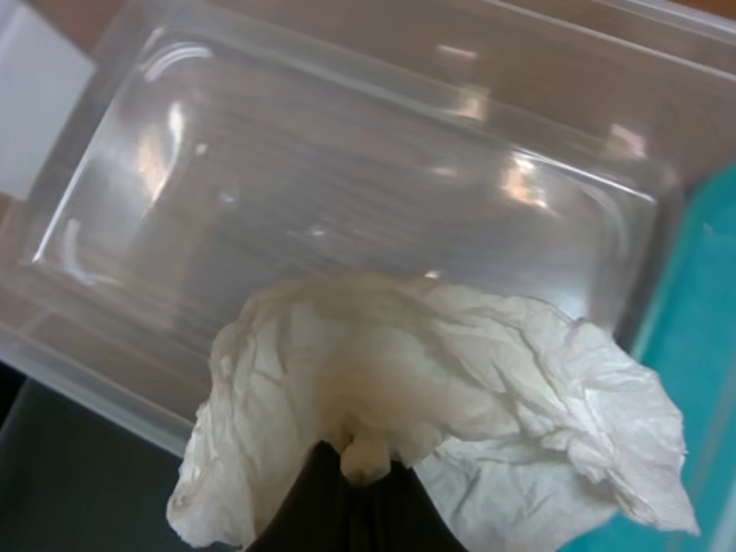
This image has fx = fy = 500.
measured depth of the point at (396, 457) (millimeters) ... 80
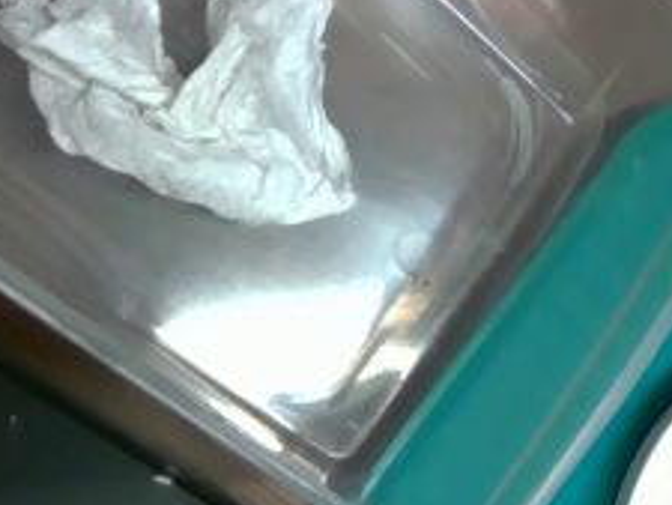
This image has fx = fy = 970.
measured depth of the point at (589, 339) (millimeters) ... 285
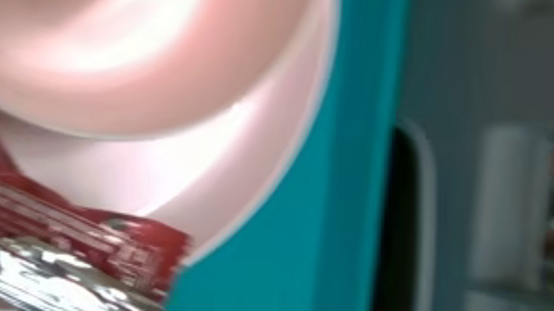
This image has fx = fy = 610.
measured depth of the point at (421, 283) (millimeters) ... 222
